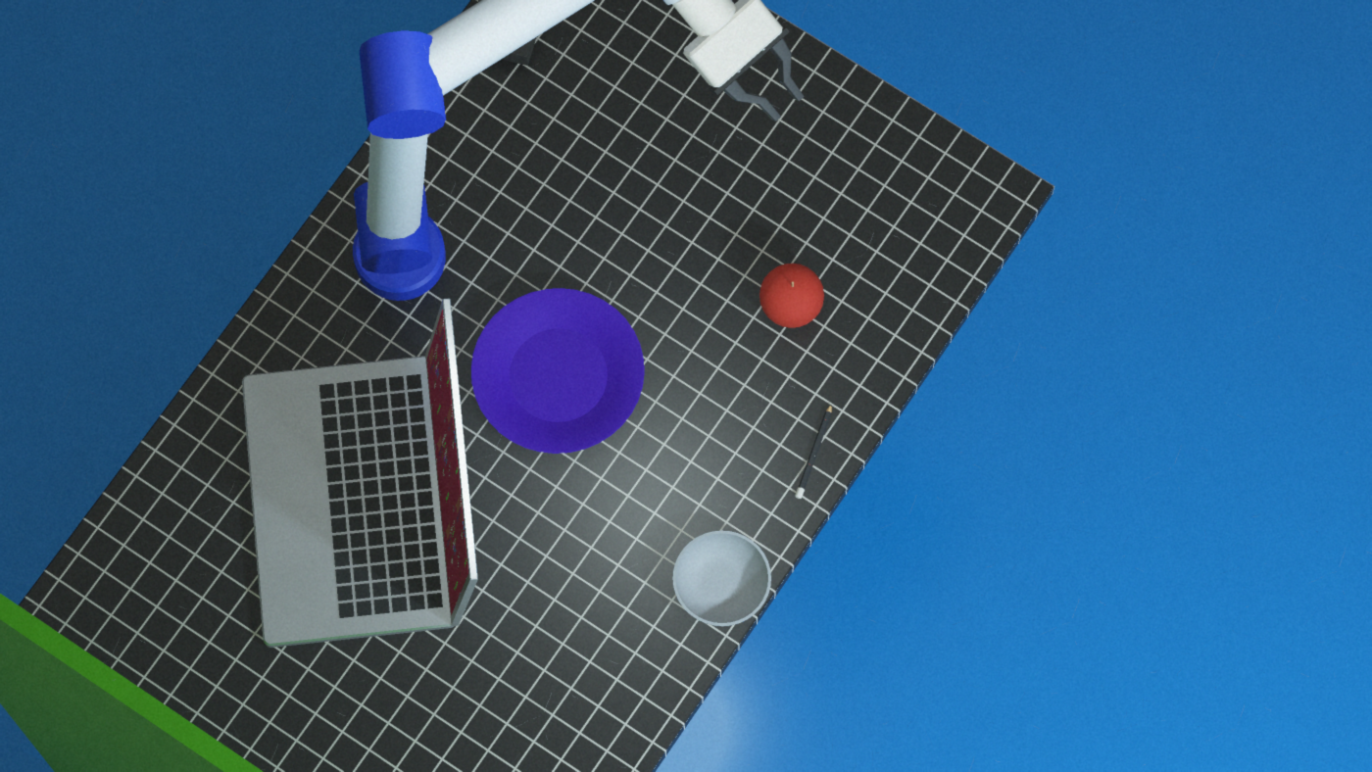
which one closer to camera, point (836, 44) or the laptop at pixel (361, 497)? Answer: It looks like the laptop at pixel (361, 497) is nearer.
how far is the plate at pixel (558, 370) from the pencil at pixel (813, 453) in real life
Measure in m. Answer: About 0.29 metres, straight-line.
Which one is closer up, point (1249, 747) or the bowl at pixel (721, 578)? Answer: The bowl at pixel (721, 578) is closer.
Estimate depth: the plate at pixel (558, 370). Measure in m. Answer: That's 4.19 metres.
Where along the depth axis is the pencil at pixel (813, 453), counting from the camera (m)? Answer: The camera is 4.16 metres from the pencil at pixel (813, 453).
